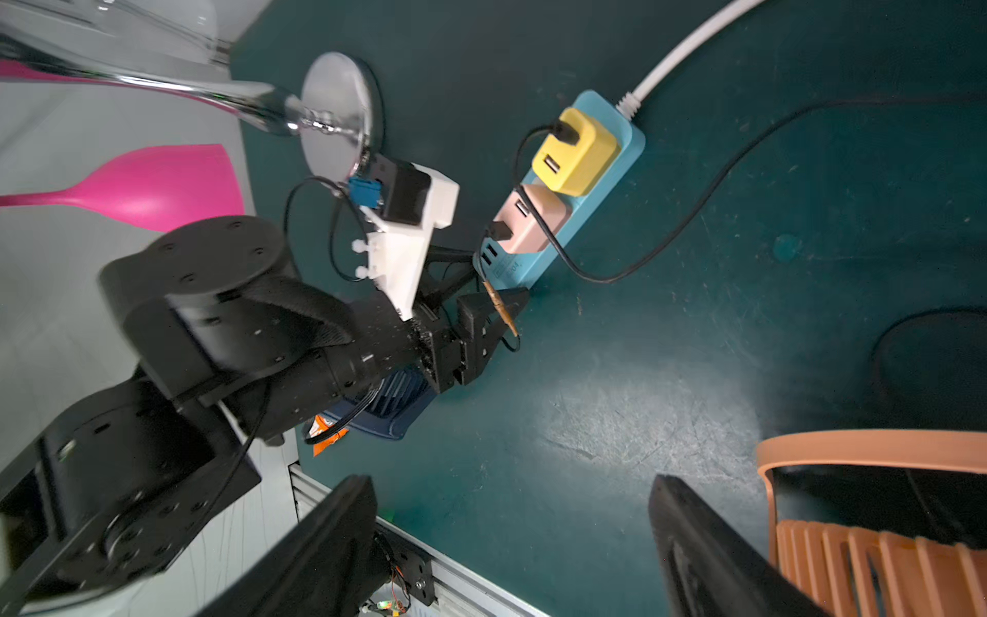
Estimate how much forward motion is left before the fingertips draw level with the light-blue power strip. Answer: 20.3 centimeters
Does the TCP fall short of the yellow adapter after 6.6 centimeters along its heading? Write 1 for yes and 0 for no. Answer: 1
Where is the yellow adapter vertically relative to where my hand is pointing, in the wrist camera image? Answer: 6.3 centimeters up
